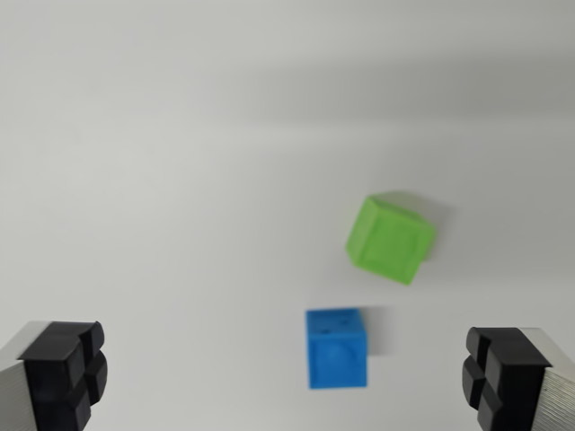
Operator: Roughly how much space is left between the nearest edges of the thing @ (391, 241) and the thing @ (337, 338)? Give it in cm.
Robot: 5
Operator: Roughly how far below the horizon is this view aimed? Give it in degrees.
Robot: 78
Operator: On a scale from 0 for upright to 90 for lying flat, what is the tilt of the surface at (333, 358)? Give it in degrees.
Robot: 89
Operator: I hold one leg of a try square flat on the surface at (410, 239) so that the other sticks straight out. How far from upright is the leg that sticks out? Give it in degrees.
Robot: 2
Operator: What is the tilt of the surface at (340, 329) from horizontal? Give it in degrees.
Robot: 86
